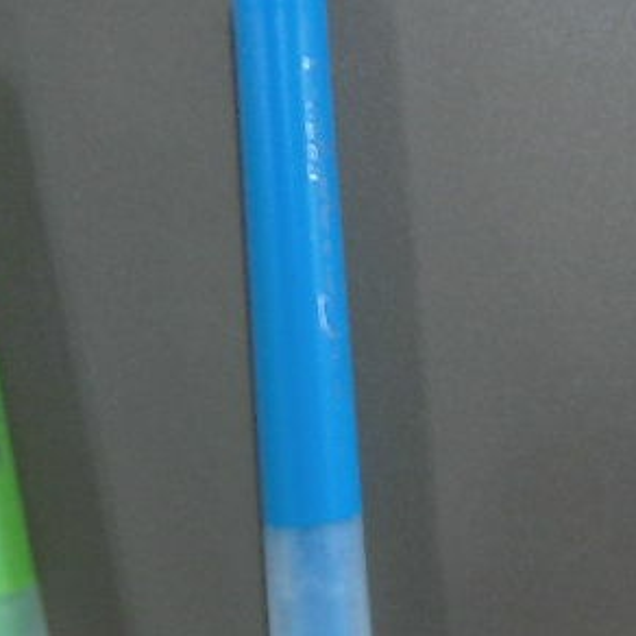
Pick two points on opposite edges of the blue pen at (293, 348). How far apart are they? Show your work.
Physical size ≈ 1.4 cm
Edges: (254, 351), (349, 344)
Size in pixels = √((349 - 254)² + (351 - 344)²) = 95 px
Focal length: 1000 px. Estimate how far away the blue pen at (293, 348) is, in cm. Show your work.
Depth = focal length · physical size / size in pixels = 1000 · 1.4 / 95 = 14.7 cm
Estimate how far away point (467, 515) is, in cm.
16.2
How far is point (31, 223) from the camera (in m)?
0.169
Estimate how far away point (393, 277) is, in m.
0.169
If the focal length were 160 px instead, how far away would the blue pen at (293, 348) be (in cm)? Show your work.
Depth = focal length · physical size / size in pixels = 160 · 1.4 / 95 = 2.4 cm
